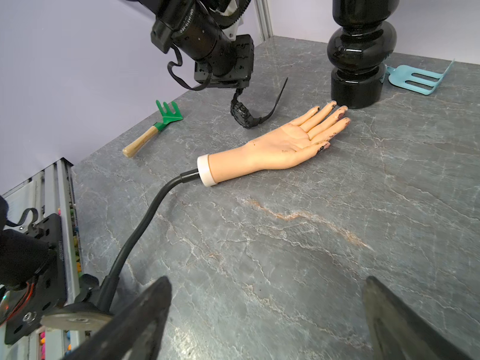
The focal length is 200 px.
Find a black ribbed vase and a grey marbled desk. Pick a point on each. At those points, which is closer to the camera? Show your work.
Black ribbed vase: pixel (358, 62), depth ~ 31.5 cm
Grey marbled desk: pixel (411, 202), depth ~ 24.5 cm
Comparison: 24.5 < 31.5
Answer: grey marbled desk
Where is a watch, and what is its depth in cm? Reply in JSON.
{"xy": [243, 115], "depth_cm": 37.1}
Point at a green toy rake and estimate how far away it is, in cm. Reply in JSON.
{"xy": [166, 120], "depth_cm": 50.1}
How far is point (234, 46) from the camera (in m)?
0.30
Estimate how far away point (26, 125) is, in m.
0.45
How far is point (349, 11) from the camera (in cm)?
27.9
